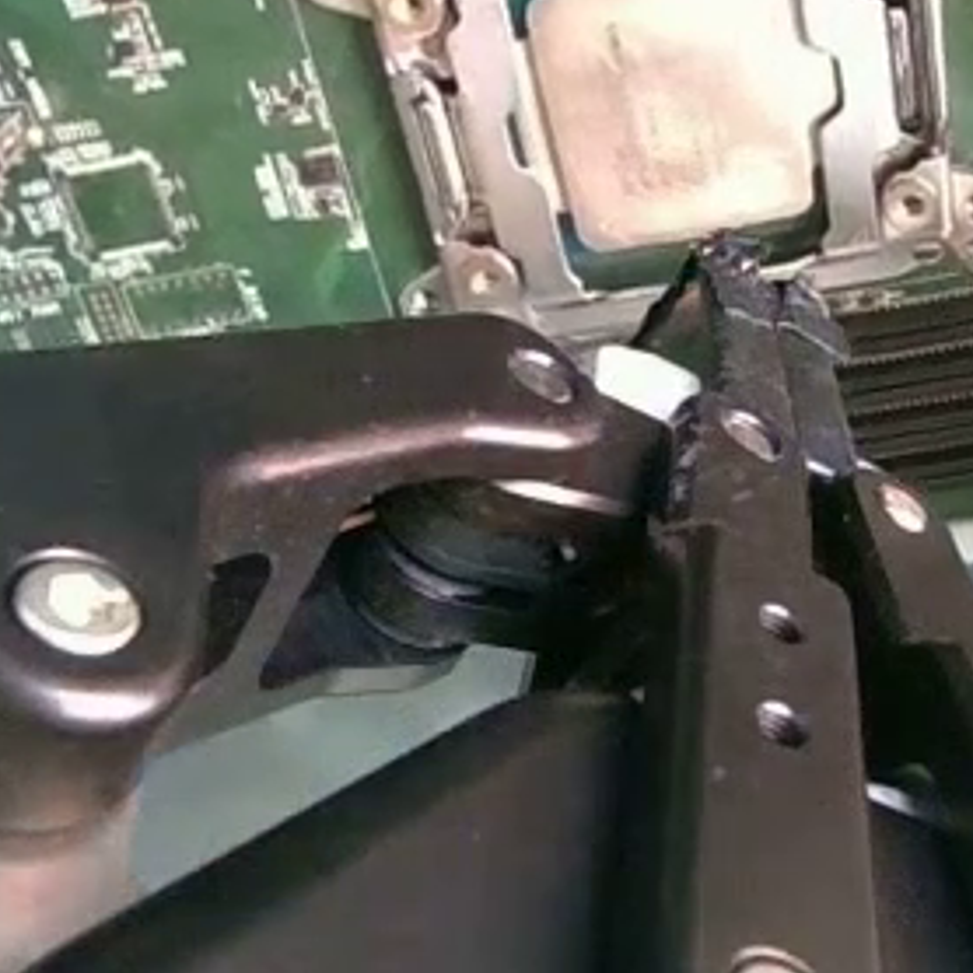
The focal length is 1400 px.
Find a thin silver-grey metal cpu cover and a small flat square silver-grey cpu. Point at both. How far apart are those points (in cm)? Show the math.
Thin silver-grey metal cpu cover: pixel (498, 176), depth ~ 21.7 cm
Small flat square silver-grey cpu: pixel (666, 110), depth ~ 21.1 cm
Gap across the image ~ 2.8 cm
Depth gap = 21.7 - 21.1 = 0.6 cm
Distance = sqrt(gap across the image**2 + depth gap**2) = sqrt(2.8**2 + 0.6**2) = 2.9 cm
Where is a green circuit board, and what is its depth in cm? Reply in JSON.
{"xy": [54, 5], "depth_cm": 21.0}
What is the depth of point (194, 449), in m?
0.083
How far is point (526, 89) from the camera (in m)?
0.211
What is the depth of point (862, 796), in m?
0.080
